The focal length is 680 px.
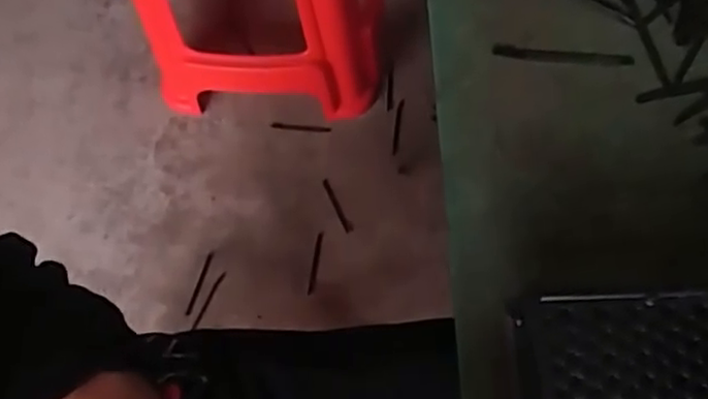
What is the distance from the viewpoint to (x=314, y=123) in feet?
3.892

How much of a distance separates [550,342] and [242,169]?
809 millimetres

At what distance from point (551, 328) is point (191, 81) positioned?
2.757ft

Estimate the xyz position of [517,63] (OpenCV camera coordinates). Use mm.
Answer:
(125, -104, 523)

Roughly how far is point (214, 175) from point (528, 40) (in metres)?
0.736

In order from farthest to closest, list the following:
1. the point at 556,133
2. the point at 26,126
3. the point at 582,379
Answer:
the point at 26,126 > the point at 556,133 > the point at 582,379

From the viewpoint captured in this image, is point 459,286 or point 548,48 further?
point 548,48

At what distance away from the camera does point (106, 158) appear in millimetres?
1208

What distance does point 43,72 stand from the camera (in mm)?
1294

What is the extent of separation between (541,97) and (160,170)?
32.09 inches

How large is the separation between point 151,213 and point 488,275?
81.6 centimetres

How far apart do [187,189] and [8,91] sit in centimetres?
42.6

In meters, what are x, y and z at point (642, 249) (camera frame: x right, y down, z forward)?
(0.193, 0.033, 0.457)

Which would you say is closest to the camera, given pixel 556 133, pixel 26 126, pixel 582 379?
pixel 582 379

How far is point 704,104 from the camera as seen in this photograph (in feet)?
1.650

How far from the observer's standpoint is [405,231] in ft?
3.557

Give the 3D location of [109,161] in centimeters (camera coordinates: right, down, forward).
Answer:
(-43.1, -6.6, 120.5)

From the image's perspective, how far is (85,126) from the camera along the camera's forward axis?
124.3 centimetres

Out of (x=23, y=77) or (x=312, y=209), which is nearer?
(x=312, y=209)

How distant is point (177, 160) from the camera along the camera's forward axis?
3.855 ft

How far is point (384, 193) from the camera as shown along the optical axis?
1.112 m

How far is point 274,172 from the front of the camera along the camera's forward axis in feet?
3.783

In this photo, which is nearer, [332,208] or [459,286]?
[459,286]
